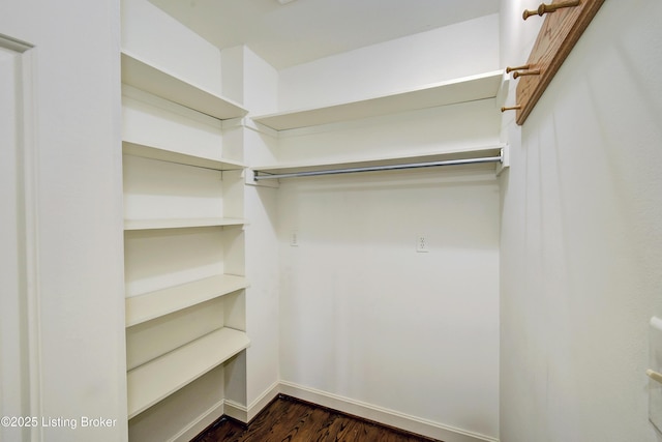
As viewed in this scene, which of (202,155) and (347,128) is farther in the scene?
(347,128)

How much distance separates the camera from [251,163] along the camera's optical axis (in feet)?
6.60

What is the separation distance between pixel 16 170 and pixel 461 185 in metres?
1.98

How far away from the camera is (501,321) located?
1636mm

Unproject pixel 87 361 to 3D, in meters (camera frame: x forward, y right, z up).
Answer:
(0.79, -0.73, -0.42)

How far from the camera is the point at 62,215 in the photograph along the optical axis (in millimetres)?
715

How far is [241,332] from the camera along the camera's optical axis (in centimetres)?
200

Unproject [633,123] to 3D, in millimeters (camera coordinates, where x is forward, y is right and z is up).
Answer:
(412, 471, 151)

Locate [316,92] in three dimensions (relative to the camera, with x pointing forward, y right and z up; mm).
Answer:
(2160, -122, 1046)

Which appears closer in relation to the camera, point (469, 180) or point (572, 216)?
point (572, 216)

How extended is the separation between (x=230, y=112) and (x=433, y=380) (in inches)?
93.7

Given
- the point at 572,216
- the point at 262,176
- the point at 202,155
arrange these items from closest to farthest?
the point at 572,216, the point at 202,155, the point at 262,176

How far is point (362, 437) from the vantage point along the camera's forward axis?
6.12 feet

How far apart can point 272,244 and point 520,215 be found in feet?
5.74

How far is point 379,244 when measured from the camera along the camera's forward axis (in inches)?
78.8

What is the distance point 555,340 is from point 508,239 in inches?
29.5

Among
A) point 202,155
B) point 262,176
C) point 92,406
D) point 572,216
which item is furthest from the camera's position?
point 262,176

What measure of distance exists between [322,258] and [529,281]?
1439mm

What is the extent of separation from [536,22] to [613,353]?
3.26 ft

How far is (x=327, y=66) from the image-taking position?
83.4 inches

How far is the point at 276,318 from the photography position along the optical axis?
7.62ft

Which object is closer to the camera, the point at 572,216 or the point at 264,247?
the point at 572,216

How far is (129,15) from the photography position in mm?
1485
